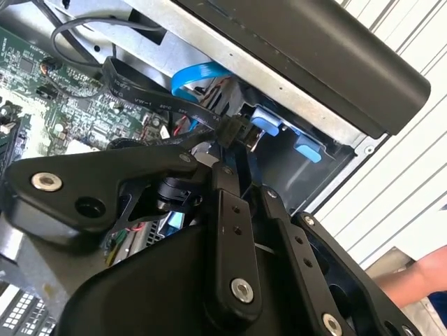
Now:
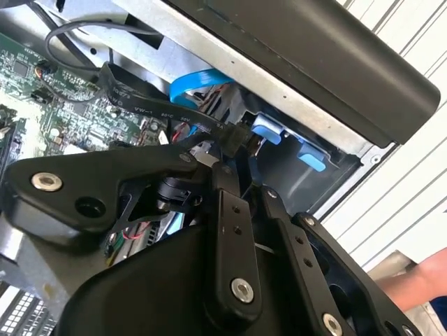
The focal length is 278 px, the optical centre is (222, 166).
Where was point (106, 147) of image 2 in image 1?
[108, 142]
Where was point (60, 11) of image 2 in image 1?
[66, 8]
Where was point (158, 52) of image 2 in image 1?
[161, 47]
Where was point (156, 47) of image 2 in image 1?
[159, 43]
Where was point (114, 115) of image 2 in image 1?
[116, 111]
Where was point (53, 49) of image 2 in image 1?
[58, 45]
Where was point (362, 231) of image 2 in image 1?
[361, 227]
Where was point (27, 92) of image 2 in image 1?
[32, 88]
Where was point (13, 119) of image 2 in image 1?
[18, 115]
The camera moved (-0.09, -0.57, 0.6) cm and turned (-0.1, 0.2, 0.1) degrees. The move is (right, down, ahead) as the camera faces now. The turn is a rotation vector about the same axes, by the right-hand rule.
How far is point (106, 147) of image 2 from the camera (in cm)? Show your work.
In image 1: (108, 142)
Lens distortion: small
With the camera's turn undone = (108, 142) rotated by (0.1, -0.2, -0.1) degrees = (107, 142)
Shift in y = 142 - 147 = -5 px, too small to triangulate
Estimated depth: about 30.2 cm
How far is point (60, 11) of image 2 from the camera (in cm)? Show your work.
In image 1: (66, 8)
Lens distortion: small
With the camera's turn undone = (66, 8) rotated by (0.1, -0.2, -0.1) degrees = (64, 7)
Shift in x = 64 - 60 = 4 px, too small to triangulate
Estimated depth: about 16.8 cm
